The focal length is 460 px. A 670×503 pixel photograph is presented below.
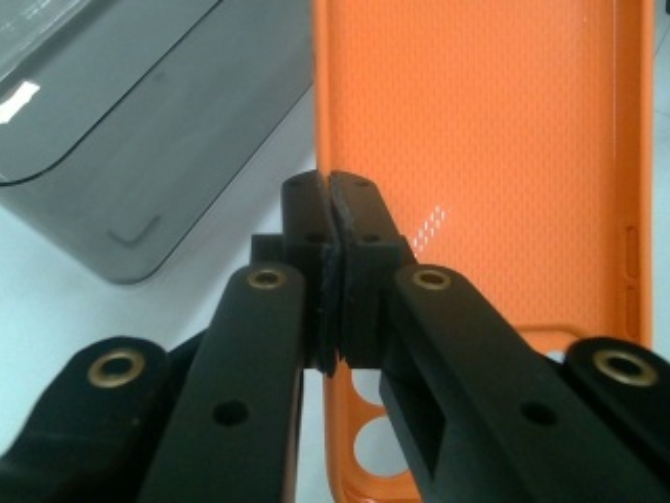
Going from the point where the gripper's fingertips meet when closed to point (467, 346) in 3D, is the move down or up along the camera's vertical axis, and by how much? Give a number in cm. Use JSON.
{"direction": "down", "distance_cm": 1.8}

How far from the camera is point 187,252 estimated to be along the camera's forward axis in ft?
0.72

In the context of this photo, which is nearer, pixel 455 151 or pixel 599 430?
pixel 599 430

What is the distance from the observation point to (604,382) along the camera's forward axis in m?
0.06

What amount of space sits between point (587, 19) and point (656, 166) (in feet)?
0.50

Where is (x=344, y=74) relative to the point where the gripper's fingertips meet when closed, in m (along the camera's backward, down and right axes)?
(-0.018, -0.044, 0.008)

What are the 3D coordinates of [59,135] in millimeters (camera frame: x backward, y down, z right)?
(-244, -66, -157)

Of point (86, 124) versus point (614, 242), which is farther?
point (86, 124)

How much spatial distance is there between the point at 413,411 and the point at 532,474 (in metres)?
0.03

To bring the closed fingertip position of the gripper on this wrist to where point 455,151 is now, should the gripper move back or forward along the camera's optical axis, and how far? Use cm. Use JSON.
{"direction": "forward", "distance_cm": 2.6}

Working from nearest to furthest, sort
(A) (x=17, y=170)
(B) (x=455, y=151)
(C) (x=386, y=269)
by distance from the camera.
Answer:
(C) (x=386, y=269)
(B) (x=455, y=151)
(A) (x=17, y=170)

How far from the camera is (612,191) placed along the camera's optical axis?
143mm

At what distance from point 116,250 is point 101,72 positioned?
14.5 cm

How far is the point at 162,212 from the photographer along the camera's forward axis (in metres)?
0.19

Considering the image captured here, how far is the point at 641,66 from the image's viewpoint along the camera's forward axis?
0.439ft

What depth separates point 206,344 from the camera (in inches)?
2.41

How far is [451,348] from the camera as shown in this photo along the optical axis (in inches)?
2.51

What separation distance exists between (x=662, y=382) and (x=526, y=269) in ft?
0.26

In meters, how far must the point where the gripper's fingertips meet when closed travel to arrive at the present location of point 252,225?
0.13

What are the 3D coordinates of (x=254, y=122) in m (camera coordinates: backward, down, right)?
(-0.226, -0.065, -0.041)

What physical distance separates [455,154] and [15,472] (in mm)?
123

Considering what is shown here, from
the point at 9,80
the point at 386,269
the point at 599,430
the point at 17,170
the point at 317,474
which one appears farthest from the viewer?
the point at 9,80

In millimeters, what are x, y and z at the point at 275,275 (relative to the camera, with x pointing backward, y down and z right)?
(-79, 4, -11)

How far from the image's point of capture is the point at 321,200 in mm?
103

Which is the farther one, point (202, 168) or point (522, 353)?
point (202, 168)

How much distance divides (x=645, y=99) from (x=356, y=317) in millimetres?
110

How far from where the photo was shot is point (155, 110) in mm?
151
